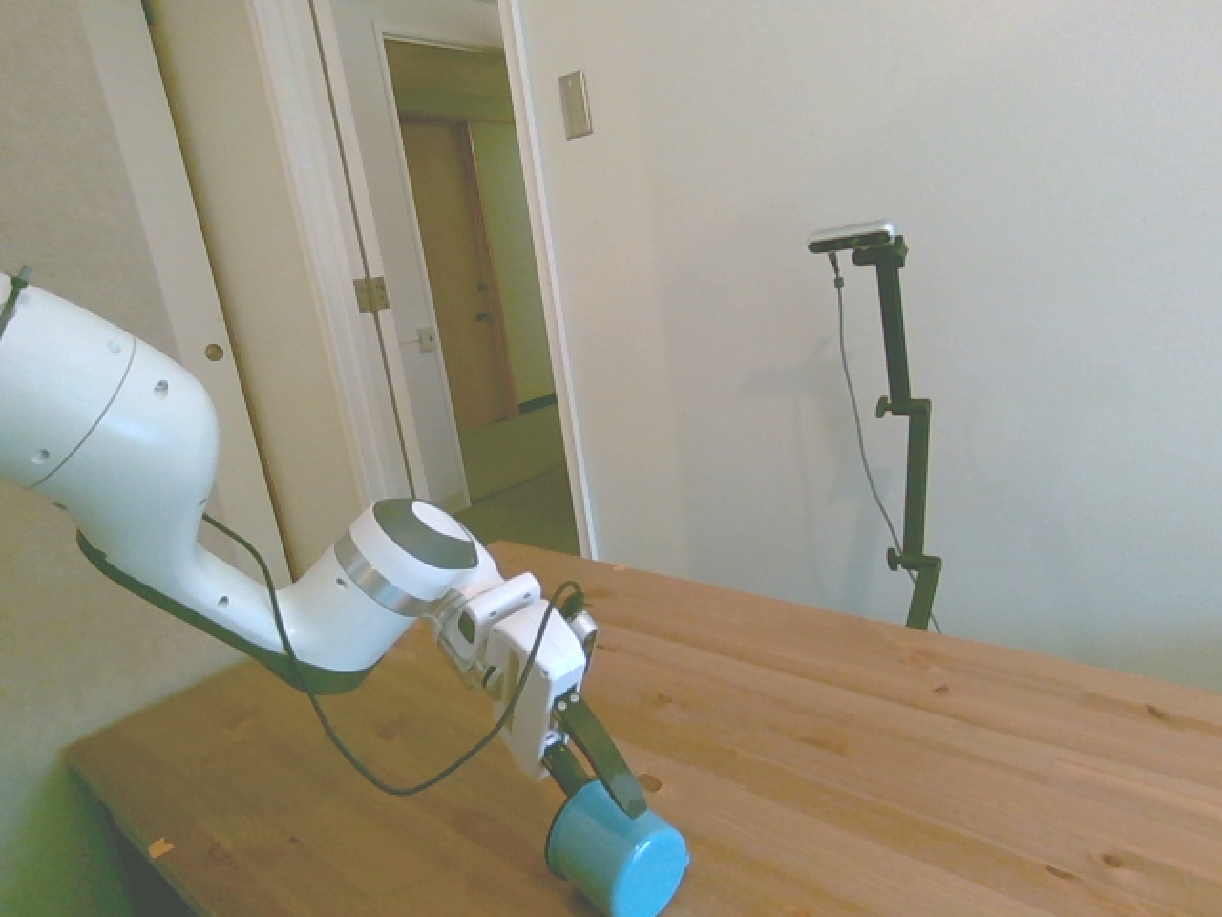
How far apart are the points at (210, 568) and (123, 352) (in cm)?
18.2
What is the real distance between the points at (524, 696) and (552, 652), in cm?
7.8
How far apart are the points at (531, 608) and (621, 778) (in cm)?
14.3
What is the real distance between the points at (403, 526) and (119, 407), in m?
0.22
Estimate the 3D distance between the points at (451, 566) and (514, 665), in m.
0.10
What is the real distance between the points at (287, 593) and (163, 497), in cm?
18.3
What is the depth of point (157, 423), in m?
0.45
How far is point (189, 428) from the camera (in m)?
0.47
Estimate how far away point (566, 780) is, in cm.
63.3
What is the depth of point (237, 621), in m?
0.56
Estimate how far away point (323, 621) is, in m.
0.60
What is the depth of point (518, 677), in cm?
61.3
